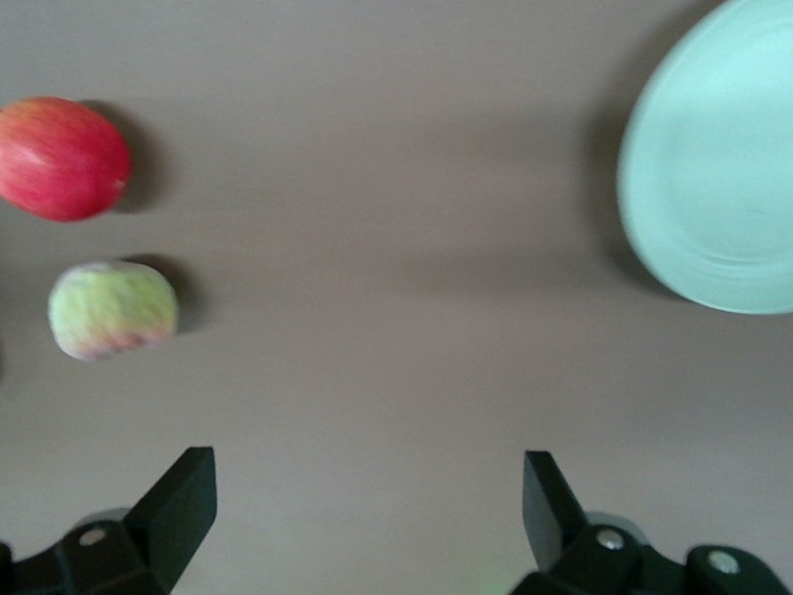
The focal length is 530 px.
1. i need the depth for the plate at (728, 157)
Measure in cm. Digits only.
35.4
2. my fingertips and the red fruit at (54, 157): how far apart? Measure in cm. Digits only.
27.7
3. In this wrist-cam shot, should you move up or down to point straight at the plate at (728, 157)?
up
4. Give the horizontal offset in the image from the fingertips to the plate at (728, 157). Measure in cm.
right 23.0
